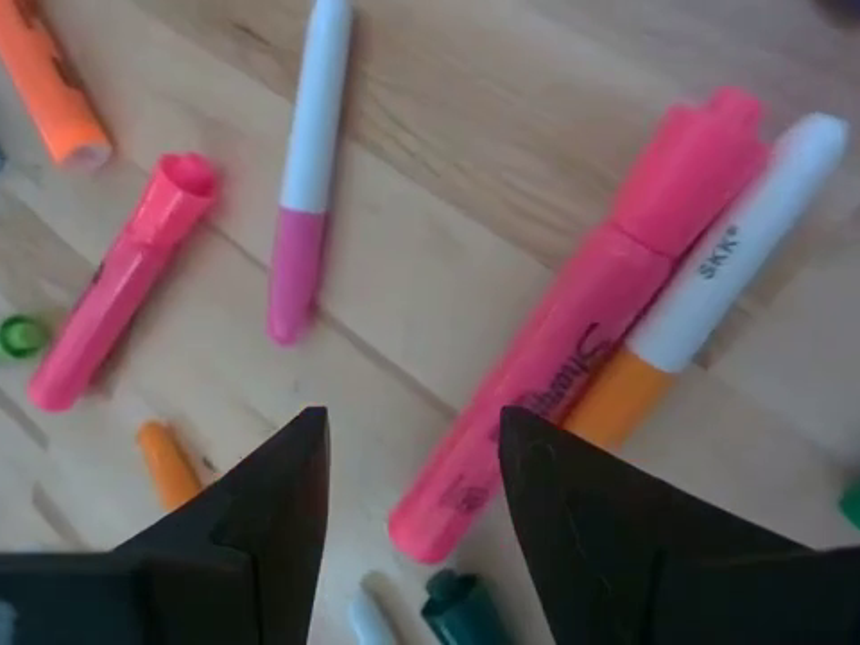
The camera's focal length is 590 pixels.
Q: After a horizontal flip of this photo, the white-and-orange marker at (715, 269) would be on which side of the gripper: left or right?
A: left
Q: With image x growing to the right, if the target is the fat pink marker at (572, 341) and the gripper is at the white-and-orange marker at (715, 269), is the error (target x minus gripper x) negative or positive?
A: negative
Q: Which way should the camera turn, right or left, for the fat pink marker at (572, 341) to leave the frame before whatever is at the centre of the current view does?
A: left
